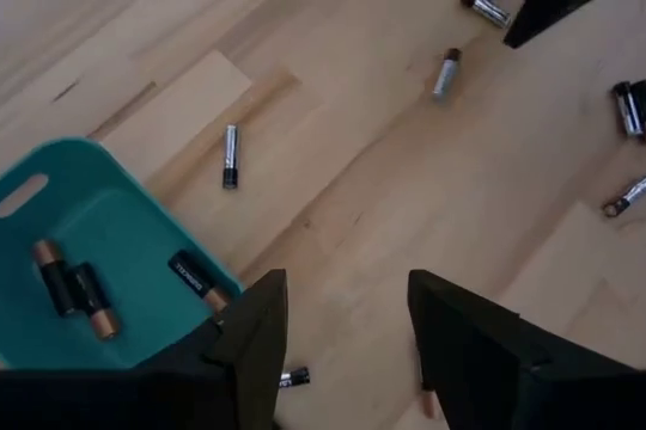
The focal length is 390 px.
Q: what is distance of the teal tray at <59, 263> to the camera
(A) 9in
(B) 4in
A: A
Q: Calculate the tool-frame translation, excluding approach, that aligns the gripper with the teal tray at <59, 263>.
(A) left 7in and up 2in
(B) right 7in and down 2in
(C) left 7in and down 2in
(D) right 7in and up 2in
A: C
